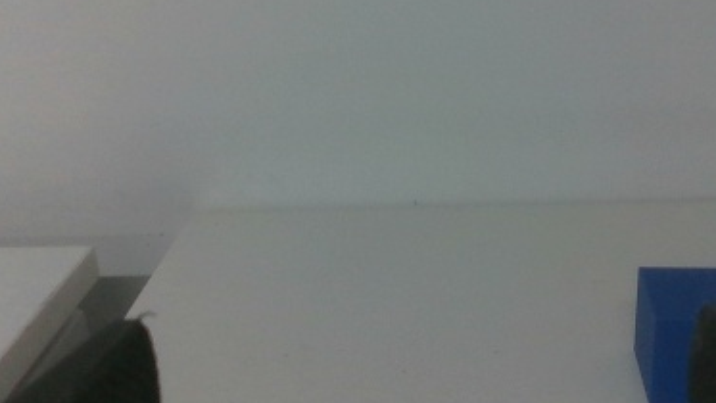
What's the 3D distance pixel <37, 183> to pixel <310, 47>? 23.8 centimetres
Depth of pixel <511, 54> from the viewer? 59.4 centimetres
Is distance camera to pixel <18, 221> smaller than 200 centimetres? Yep
Say the depth of pixel <37, 183>. 67.2 centimetres
How much more remote from the camera is pixel <310, 47> than pixel <407, 327>? 10.6 centimetres
